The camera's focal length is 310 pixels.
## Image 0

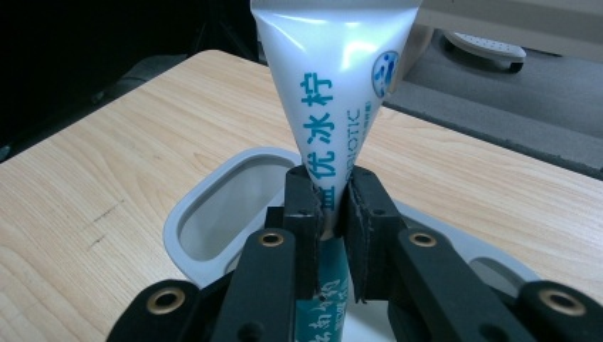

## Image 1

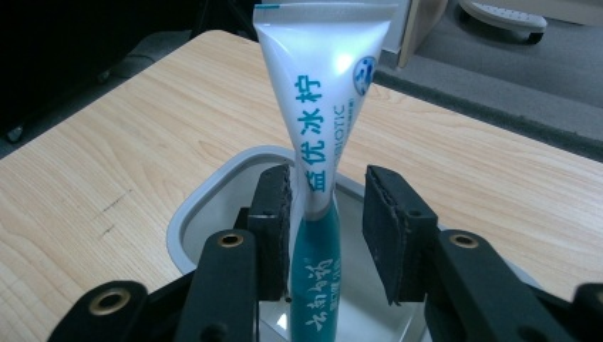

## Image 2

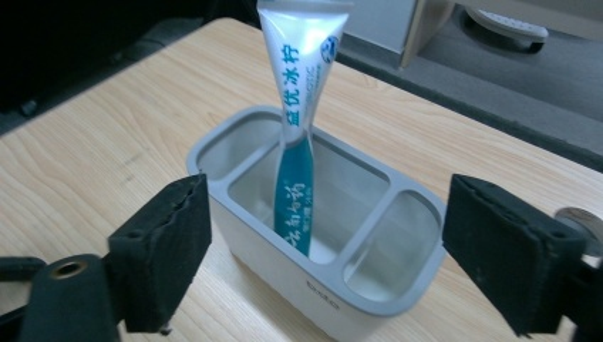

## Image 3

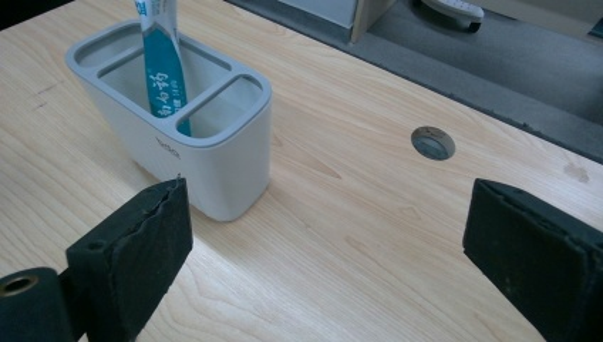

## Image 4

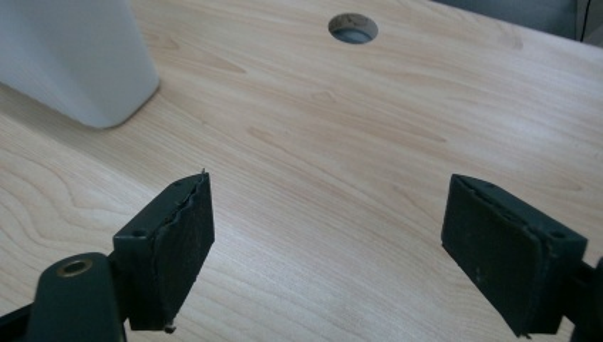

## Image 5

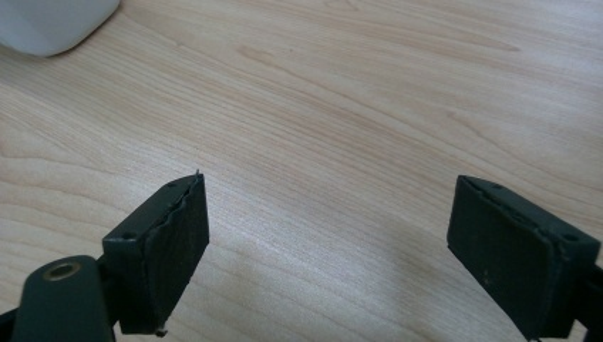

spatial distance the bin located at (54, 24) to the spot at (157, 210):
16.0 cm
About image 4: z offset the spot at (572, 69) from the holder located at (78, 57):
10.5 cm
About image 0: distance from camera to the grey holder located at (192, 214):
14.5 cm
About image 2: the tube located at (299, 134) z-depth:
16.0 cm
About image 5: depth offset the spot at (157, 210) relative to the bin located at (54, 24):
-9.1 cm
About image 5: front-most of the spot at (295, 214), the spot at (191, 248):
the spot at (191, 248)
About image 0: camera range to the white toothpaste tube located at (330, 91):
7.5 cm
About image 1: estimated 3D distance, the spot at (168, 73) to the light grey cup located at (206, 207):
31.0 cm
